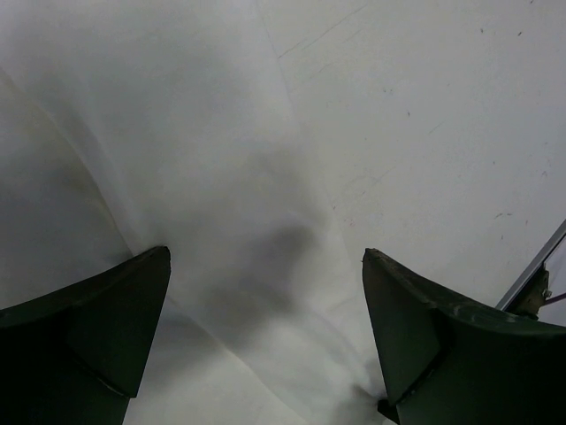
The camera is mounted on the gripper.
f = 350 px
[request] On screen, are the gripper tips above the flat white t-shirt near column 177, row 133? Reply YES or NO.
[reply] NO
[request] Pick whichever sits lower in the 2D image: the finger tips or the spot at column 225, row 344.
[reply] the spot at column 225, row 344
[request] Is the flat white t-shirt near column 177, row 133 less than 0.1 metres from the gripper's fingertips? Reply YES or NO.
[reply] YES
